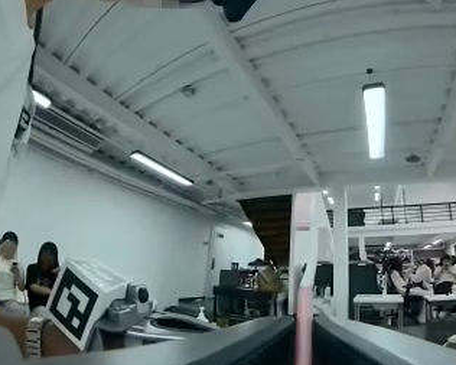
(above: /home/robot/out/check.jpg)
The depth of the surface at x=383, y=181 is 293 centimeters.
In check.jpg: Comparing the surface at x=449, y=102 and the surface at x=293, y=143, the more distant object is the surface at x=293, y=143.
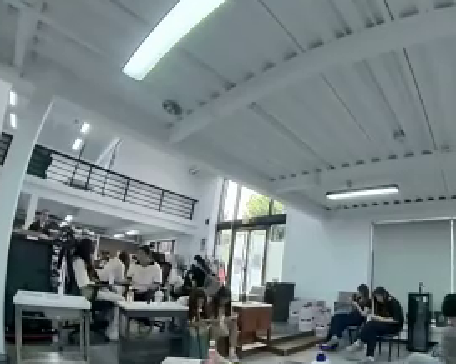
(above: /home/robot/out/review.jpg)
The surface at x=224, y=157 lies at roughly 399 centimeters from the camera.
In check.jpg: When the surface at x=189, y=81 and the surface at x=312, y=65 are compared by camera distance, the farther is the surface at x=189, y=81.
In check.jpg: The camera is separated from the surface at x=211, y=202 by 487 centimeters.
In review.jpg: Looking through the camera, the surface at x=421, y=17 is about 124 centimeters away.
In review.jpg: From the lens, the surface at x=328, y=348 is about 330 centimeters away.
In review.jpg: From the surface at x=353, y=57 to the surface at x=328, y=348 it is 404 centimeters.
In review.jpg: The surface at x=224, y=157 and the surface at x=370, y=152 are 209 centimeters apart.
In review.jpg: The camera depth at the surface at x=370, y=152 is 298 centimeters.
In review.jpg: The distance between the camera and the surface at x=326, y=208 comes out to 503 centimeters.
